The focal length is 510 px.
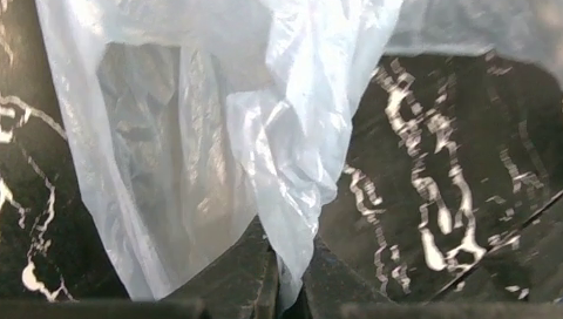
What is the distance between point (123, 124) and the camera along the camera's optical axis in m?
0.192

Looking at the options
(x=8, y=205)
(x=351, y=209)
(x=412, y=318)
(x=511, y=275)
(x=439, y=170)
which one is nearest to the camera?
(x=412, y=318)

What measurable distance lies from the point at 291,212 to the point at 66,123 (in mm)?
112

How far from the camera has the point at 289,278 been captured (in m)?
0.093

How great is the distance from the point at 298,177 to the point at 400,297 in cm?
17.7

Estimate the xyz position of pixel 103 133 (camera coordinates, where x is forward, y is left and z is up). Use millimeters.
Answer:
(189, 66, 10)

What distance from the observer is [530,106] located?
301mm

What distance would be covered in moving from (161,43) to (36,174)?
65 mm

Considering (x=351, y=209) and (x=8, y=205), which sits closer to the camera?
(x=8, y=205)

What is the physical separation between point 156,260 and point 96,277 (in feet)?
0.074

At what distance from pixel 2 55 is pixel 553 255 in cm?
32.0

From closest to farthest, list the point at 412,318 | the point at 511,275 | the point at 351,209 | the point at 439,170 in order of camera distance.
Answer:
the point at 412,318
the point at 351,209
the point at 439,170
the point at 511,275

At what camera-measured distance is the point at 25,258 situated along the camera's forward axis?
18.1 cm

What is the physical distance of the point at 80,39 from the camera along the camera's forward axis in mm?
180

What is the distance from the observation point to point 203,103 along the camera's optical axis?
0.195m

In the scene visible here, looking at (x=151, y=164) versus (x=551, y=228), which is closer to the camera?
(x=151, y=164)

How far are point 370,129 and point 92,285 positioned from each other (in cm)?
14.2

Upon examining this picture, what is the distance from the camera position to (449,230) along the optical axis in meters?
0.276

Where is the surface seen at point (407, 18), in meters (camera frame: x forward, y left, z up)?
(0.250, -0.063, 0.070)

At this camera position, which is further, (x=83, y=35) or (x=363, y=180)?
(x=363, y=180)

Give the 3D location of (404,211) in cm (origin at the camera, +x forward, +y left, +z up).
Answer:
(26.0, -6.3, -2.7)

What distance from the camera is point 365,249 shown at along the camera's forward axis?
0.819ft

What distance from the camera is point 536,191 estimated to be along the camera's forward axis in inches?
12.13
